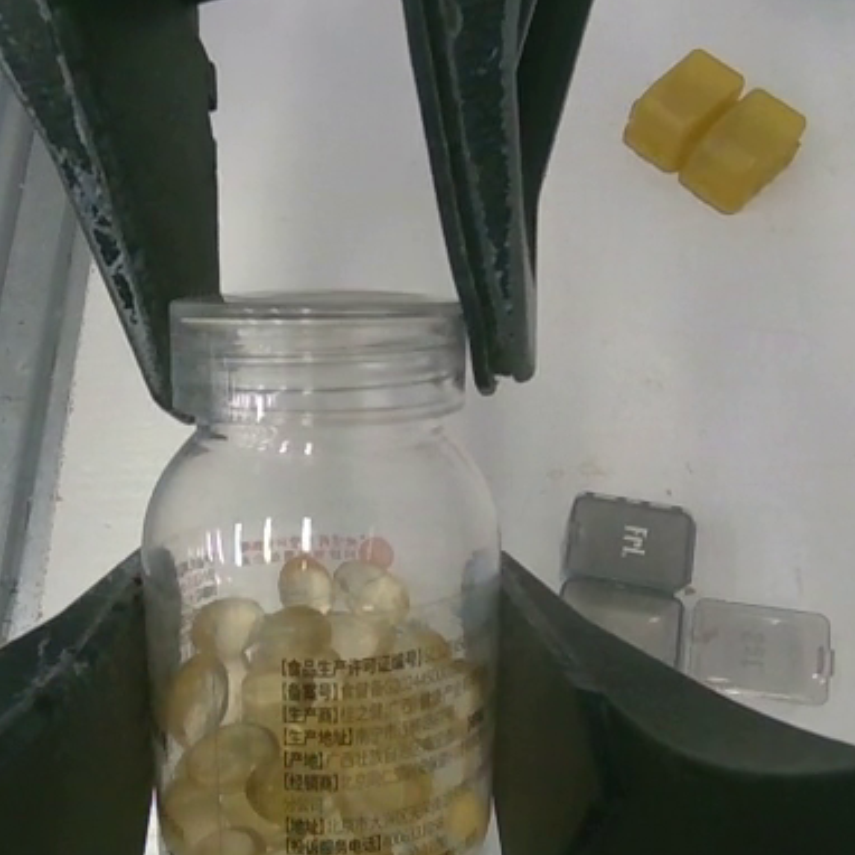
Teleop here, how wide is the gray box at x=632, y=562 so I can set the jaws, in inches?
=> Approximately 1.1 in.
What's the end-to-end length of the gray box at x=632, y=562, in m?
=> Roughly 0.039 m at its longest.
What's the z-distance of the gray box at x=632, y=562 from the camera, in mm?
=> The camera is 278 mm from the gray box at x=632, y=562.
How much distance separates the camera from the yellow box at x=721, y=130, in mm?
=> 334 mm from the camera.
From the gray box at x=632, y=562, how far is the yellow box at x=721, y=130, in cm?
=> ~17.9 cm
